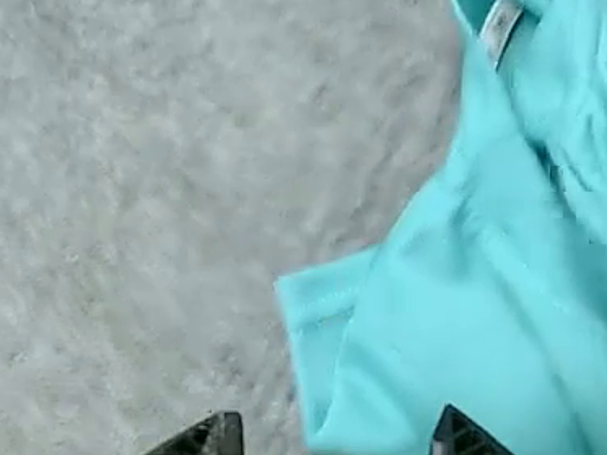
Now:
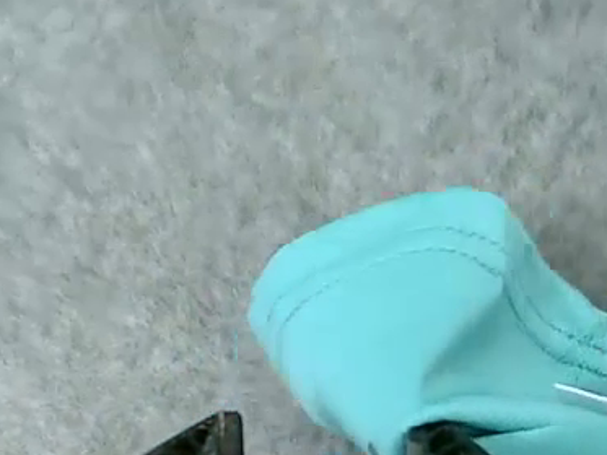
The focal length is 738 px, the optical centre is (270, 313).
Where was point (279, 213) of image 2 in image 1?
[161, 193]
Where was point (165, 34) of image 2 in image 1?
[41, 29]
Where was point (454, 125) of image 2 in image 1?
[333, 98]
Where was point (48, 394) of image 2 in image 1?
out of view
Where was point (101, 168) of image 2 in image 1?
out of view
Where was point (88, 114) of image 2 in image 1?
out of view
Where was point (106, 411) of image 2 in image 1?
out of view
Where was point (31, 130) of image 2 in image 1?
out of view
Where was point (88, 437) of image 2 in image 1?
out of view
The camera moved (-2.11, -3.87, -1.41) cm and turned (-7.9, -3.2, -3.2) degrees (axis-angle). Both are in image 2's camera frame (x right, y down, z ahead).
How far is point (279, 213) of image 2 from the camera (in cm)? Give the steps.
Same point in image 1: (161, 193)
Lens distortion: small
Without the rotation = (161, 193) rotated by (7.9, 3.2, 3.2) degrees = (210, 82)
Shift in y = 82 - 213 = -131 px
Pixels from centre = 82 - 313 = -231 px
Depth = (focal length × move down - pixels from centre × move ahead) / shift = (738 × (-3.87) - (-231) × (-1.41)) / (-131) = (-2856.06 - 325.71) / (-131) = -3181.77 / (-131) = 24.3 cm
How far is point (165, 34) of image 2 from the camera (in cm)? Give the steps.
Same point in image 1: (41, 29)
Lens distortion: small
Without the rotation = (41, 29) rotated by (7.9, 3.2, 3.2) degrees = (92, -102)
Shift in y = -102 - 34 = -136 px
Pixels from centre = -102 - 313 = -415 px
Depth = (focal length × move down - pixels from centre × move ahead) / shift = (738 × (-3.87) - (-415) × (-1.41)) / (-136) = (-2856.06 - 585.15) / (-136) = -3441.21 / (-136) = 25.3 cm
